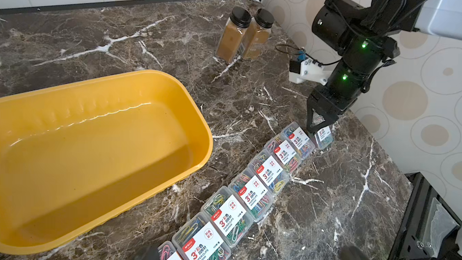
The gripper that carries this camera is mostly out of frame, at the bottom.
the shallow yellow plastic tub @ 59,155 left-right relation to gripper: left
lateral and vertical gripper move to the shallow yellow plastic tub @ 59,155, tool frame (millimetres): left: 243, down: 75
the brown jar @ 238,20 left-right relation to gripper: left
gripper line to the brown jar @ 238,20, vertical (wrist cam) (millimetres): up: 61
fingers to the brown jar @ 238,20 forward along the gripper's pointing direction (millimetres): 423
